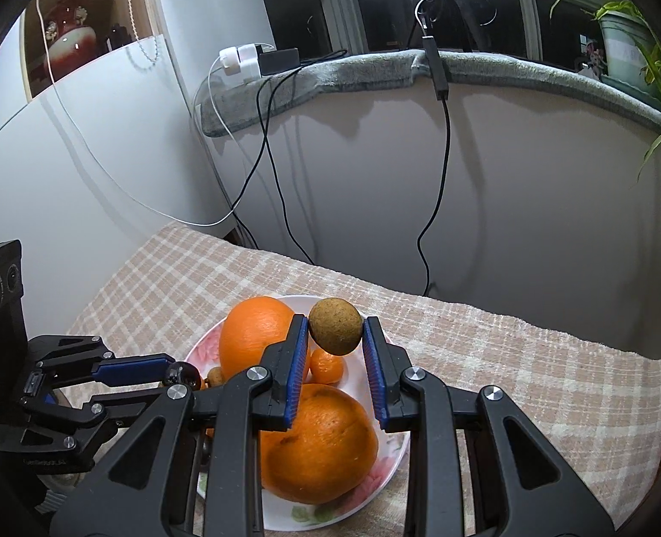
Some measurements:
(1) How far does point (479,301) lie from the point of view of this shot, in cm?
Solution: 38.7
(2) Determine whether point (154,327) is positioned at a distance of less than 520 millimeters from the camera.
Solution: Yes
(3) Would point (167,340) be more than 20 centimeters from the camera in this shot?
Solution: Yes
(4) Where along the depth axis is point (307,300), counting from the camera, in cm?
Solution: 21.2
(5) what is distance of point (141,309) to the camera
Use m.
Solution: 0.300
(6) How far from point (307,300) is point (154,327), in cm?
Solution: 21.6
